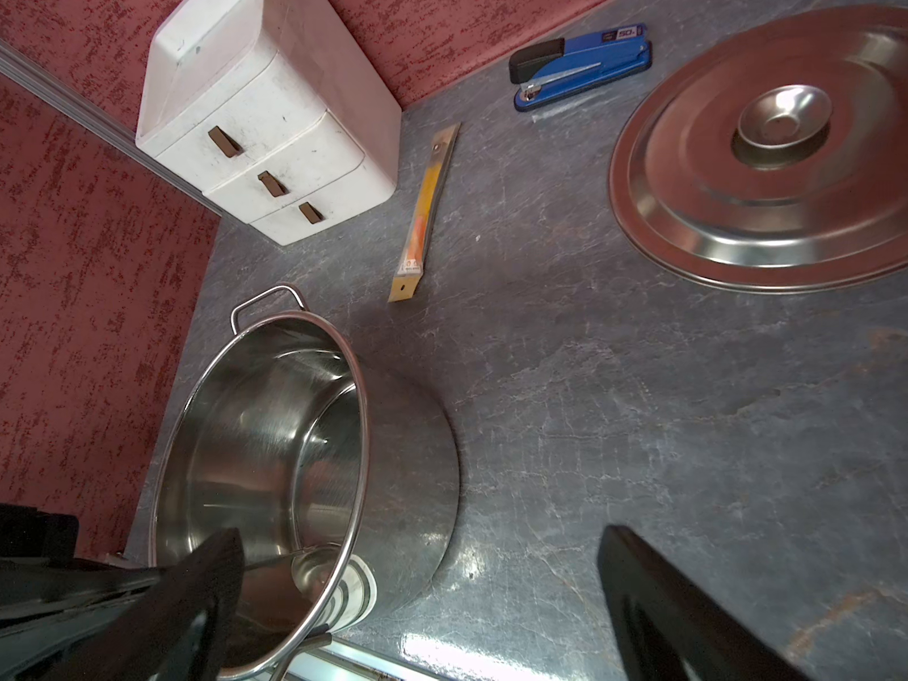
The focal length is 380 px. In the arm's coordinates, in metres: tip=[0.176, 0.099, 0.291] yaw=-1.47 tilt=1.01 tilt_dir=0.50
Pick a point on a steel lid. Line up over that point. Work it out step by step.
Steel lid: at (790, 159)
Going straight down, the gripper lands at: (600, 533)
Error right in the picture ≈ 0.194 m
Error up in the picture ≈ 0.259 m
Picture right, in the arm's axes = (cos(yaw), sin(yaw)) = (cos(-1.47), sin(-1.47)) = (0.101, -0.995)
Picture up, in the arm's axes = (-sin(yaw), cos(yaw)) = (0.995, 0.101)
Move = error right * picture right + error up * picture up = 0.194 * (0.101, -0.995) + 0.259 * (0.995, 0.101) = (0.277, -0.167) m
Target = tip + move = (0.176, 0.099) + (0.277, -0.167) = (0.453, -0.068) m
Distance to move = sqrt(0.277^2 + (-0.167)^2) = 0.323 m
Lined up before moving (within 0.02 m)? 0.323 >= 0.02, so no
